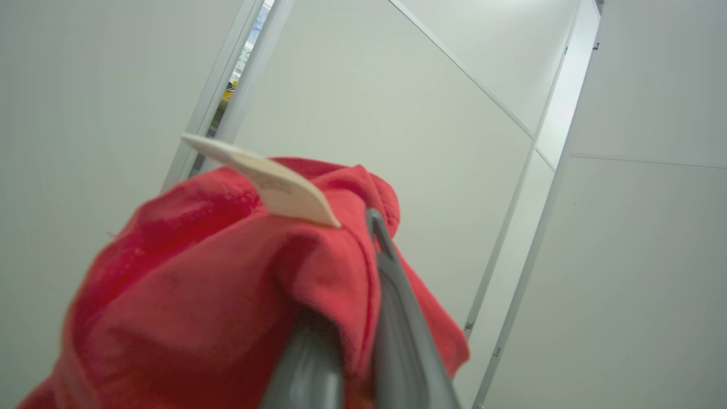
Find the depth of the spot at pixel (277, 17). Approximately 50.6 cm
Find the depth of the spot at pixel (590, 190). Approximately 84.7 cm
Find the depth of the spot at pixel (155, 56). Approximately 43.1 cm
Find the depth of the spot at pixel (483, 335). Approximately 107.7 cm
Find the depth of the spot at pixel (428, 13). Approximately 66.6 cm
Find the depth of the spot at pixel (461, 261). Approximately 95.3 cm
